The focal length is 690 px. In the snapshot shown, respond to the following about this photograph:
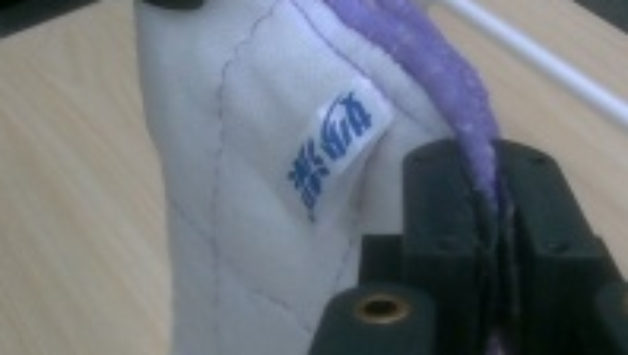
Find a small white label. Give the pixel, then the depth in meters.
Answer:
[340, 150], 0.114 meters

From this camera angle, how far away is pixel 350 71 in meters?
0.110

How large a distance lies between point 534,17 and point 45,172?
1.235 feet

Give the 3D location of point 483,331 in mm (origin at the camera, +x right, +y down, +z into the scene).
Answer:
(21, 19, 83)

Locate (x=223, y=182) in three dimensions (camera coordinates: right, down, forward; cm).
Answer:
(-1.8, 0.1, 14.6)

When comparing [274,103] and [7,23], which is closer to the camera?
[274,103]

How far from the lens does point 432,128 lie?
99 mm

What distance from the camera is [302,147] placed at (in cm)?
12.2

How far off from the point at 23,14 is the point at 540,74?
1.176 meters

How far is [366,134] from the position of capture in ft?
0.356

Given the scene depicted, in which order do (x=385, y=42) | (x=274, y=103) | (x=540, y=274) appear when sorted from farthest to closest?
(x=274, y=103) → (x=385, y=42) → (x=540, y=274)

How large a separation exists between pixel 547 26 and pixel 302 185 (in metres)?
0.463

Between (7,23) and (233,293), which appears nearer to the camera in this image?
(233,293)

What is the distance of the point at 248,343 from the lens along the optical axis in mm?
165

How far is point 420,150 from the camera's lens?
0.097 metres

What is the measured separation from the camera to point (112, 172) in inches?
17.92

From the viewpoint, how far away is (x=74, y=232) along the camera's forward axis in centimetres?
42.6

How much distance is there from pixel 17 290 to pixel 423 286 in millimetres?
375
